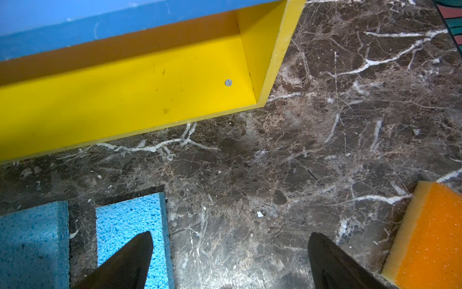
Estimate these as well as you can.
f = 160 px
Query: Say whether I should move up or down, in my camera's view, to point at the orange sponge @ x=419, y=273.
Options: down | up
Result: down
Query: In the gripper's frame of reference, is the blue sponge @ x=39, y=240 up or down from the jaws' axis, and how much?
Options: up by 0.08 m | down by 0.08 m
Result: down by 0.08 m
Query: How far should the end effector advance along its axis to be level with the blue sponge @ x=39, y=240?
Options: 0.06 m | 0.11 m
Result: 0.06 m
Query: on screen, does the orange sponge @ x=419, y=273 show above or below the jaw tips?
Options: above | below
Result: below
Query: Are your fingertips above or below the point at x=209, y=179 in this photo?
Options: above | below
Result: below
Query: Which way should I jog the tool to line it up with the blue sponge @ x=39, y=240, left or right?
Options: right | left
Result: left
